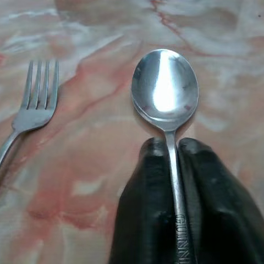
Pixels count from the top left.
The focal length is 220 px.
<question>Looking at this photo, what's the depth of the steel spoon at pixel column 165, row 88, in mm? Just the number.</question>
<answer>133</answer>
<question>Can you tell me whether the spot at column 240, row 39 or the spot at column 206, row 93 is closer to the camera?</question>
<answer>spot at column 206, row 93</answer>
<question>When you look at this picture and think about how far things are from the camera, which would you say is nearer, the spot at column 8, row 10 or the spot at column 132, row 130?</question>
<answer>spot at column 132, row 130</answer>
<question>For the spot at column 103, row 242 and the spot at column 155, row 112, whose distance to the camera is larger?</question>
<answer>spot at column 155, row 112</answer>
<question>Looking at this photo, what's the depth of the spot at column 60, row 127, in mm? Just the number.</question>
<answer>127</answer>
